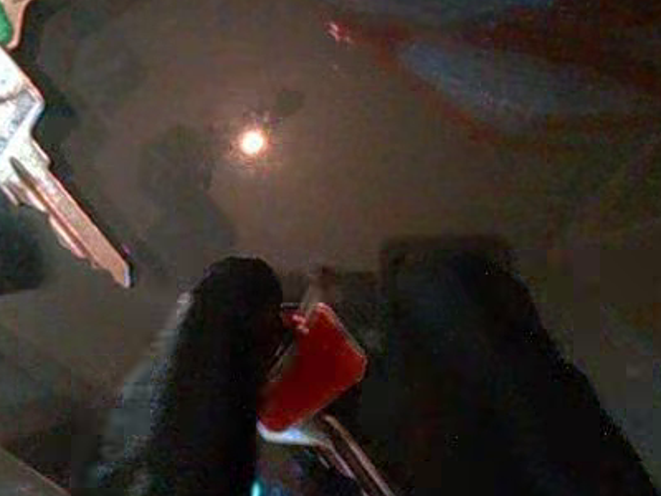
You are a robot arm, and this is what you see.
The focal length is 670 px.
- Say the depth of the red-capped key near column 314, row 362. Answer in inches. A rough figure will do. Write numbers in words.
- four inches
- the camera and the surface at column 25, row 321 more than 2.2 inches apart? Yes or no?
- yes
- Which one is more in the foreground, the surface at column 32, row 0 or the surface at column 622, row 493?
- the surface at column 622, row 493
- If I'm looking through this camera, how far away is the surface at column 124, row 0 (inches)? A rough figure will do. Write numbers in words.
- five inches
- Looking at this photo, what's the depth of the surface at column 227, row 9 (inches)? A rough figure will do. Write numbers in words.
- five inches
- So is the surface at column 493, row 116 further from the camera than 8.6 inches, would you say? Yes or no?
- no
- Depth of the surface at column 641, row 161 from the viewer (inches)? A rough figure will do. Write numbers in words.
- five inches
